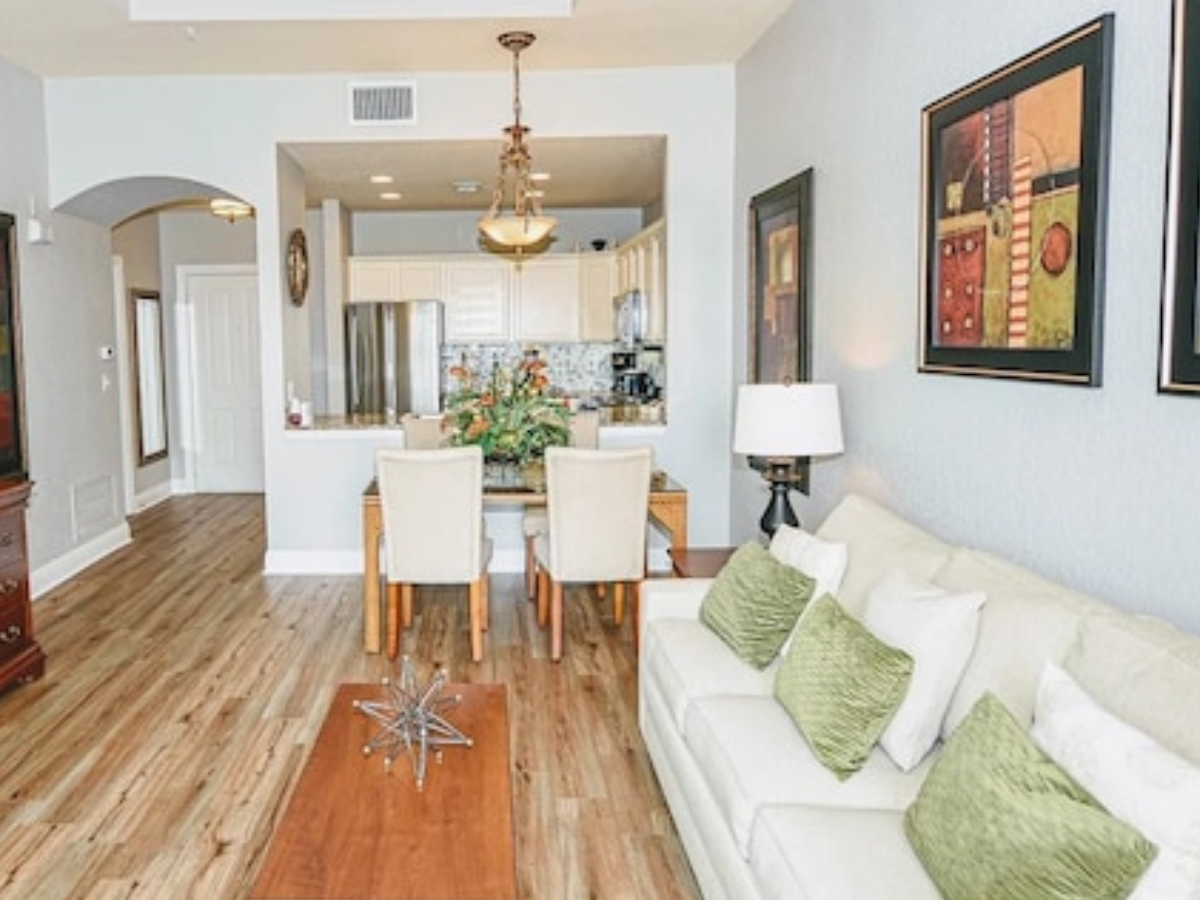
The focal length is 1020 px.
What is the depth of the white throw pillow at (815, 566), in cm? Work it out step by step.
Opposite edges: (769, 547), (845, 572)
Real size ≈ 24.0 cm
Apparent size = √((845 − 769)² + (572 − 547)²) = 80 px
Depth = focal length × real size / apparent size = 1020 × 24.0 / 80 = 306.0 cm
